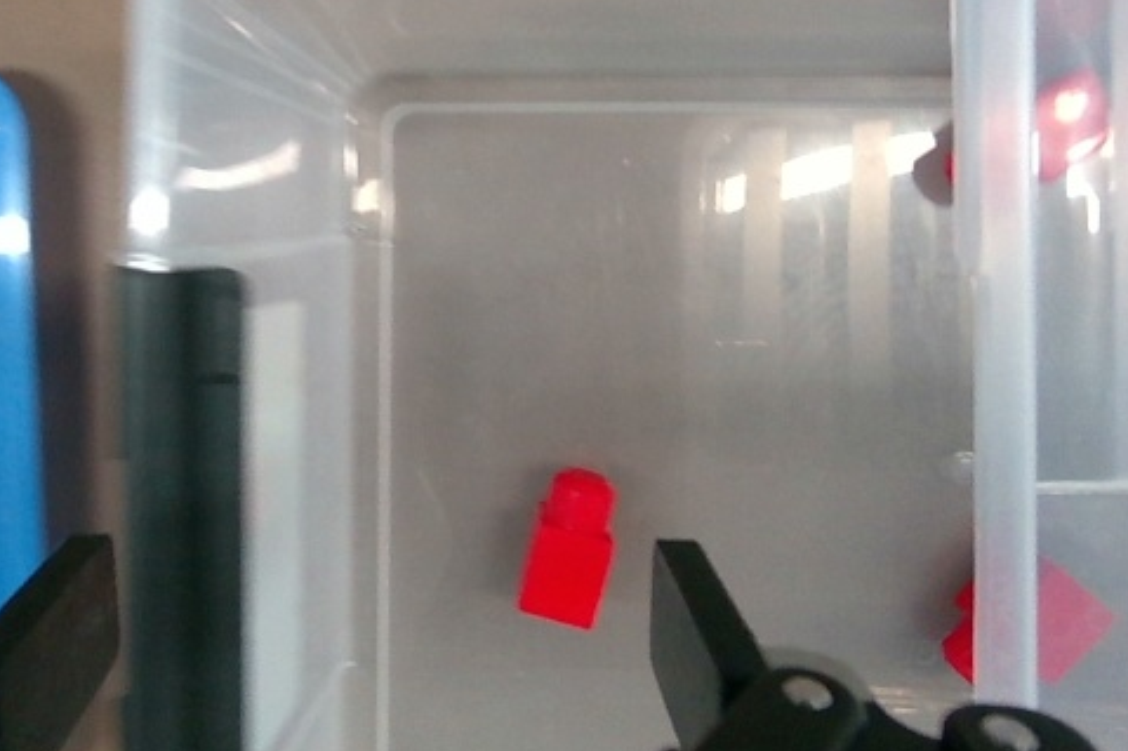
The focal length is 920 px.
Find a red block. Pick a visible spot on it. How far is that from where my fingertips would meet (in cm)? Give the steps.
Where the fingertips would meet: pixel (383, 592), depth ≈ 16.4 cm
Red block: pixel (568, 547), depth ≈ 35.9 cm
Ahead = object depth - fingertip depth = 35.9 - 16.4 = 19.5 cm
Right of the fingertips ≈ 6.1 cm
Down from the fingertips ≈ 5.6 cm
Total distance = √(ahead² + right² + down²) = √(19.5² + 6.1² + 5.6²) = 21.2 cm
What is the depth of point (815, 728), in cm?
9.8
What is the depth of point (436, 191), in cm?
39.8
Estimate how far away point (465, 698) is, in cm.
40.4
